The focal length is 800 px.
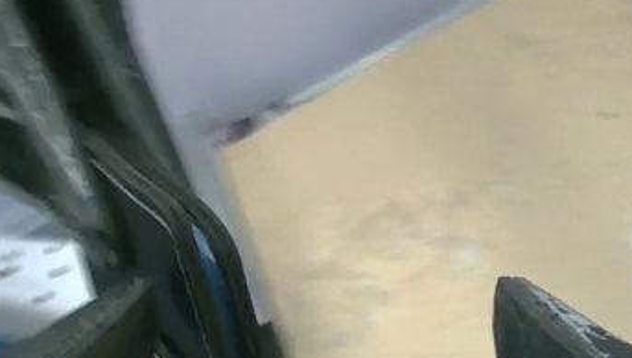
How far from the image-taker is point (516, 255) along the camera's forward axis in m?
0.571

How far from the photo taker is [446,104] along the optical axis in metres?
0.680

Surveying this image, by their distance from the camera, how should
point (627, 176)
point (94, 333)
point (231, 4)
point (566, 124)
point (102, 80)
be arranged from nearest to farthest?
point (94, 333), point (102, 80), point (627, 176), point (566, 124), point (231, 4)

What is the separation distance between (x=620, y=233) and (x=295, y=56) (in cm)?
36.6

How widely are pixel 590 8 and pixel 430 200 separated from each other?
22.6 centimetres

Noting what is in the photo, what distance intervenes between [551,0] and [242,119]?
0.311 m

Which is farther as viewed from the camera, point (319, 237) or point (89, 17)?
point (319, 237)

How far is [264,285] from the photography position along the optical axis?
642 mm

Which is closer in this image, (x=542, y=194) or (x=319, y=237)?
(x=542, y=194)

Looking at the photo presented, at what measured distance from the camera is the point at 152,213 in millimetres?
150

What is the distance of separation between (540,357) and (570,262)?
45.6 centimetres

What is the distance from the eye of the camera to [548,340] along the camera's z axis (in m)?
0.114

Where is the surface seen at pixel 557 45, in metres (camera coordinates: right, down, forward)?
(0.205, -0.113, 0.671)

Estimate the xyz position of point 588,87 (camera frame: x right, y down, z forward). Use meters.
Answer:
(0.218, -0.073, 0.632)

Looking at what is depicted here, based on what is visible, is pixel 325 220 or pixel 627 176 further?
pixel 325 220

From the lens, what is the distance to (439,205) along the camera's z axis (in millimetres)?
622

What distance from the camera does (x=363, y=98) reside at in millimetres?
721

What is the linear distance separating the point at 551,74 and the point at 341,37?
0.222 m

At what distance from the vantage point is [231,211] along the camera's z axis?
27.67 inches

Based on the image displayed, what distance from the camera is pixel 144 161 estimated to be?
0.539ft

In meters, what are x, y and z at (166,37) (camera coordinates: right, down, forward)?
(-0.136, -0.129, 0.730)

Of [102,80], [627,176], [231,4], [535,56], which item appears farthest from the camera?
[231,4]

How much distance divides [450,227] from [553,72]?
6.44 inches
